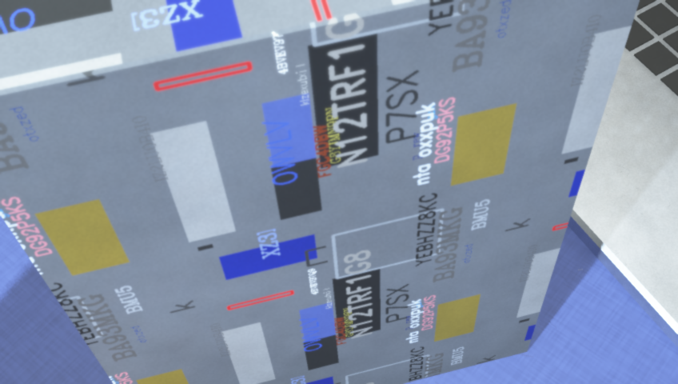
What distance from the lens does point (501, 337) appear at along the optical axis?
1.190 ft

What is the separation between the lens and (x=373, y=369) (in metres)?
0.357

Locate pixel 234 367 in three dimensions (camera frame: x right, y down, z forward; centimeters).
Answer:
(-3.7, 6.2, 32.4)

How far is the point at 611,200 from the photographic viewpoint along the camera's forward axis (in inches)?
16.11

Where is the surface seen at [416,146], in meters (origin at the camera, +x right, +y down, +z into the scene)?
(0.020, -0.012, 0.239)

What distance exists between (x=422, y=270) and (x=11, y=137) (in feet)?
0.475

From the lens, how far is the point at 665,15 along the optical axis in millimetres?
467

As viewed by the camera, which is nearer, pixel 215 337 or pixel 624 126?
pixel 215 337

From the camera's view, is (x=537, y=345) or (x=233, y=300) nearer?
(x=233, y=300)

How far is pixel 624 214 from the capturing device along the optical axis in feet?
1.328

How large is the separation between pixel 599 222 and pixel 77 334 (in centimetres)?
23.4

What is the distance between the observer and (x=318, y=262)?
27.7cm

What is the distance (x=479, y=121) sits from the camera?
23.7cm

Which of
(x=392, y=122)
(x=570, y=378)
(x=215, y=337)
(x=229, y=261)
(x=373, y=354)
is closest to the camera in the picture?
(x=392, y=122)

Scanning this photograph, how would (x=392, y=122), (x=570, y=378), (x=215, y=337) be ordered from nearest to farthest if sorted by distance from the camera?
(x=392, y=122) < (x=215, y=337) < (x=570, y=378)

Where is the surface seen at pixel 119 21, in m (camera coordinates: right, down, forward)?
(-0.047, -0.037, 0.196)

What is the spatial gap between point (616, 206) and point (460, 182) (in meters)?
0.173

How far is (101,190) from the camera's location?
0.726 ft

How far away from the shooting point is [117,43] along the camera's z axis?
192 mm

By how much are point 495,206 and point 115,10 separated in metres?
0.131

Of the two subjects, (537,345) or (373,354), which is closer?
(373,354)

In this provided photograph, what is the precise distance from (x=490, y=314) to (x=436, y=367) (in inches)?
1.70

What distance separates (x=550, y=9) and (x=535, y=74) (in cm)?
2.3
